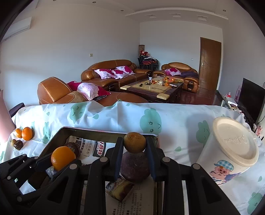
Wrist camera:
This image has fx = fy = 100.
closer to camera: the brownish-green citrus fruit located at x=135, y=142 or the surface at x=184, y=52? The brownish-green citrus fruit located at x=135, y=142.
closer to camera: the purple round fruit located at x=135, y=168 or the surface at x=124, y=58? The purple round fruit located at x=135, y=168.
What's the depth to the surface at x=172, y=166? 7cm, roughly.
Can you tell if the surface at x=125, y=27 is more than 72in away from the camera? Yes
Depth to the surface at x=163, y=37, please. Its depth is about 317cm.
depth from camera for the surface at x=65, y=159 About 10cm from the camera.
